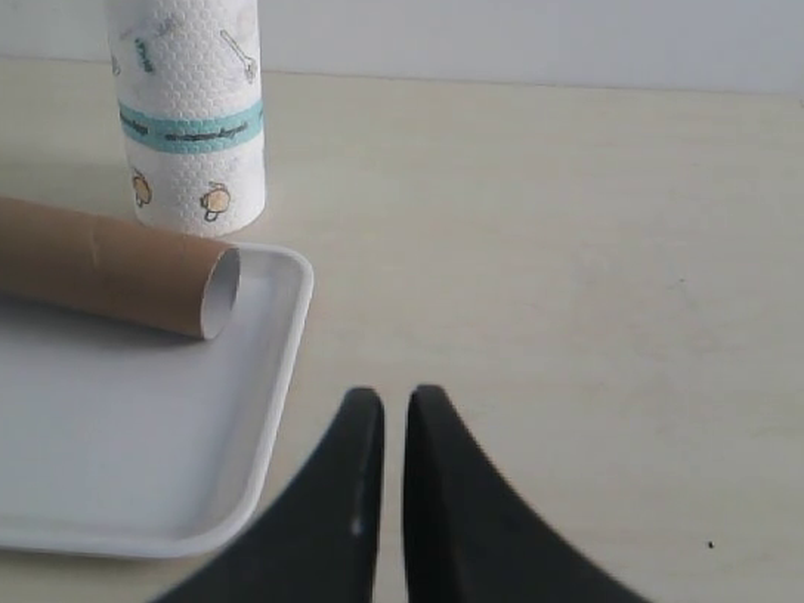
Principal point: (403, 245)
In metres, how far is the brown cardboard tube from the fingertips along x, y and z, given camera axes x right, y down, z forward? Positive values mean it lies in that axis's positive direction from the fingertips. [-0.139, -0.020, 0.234]
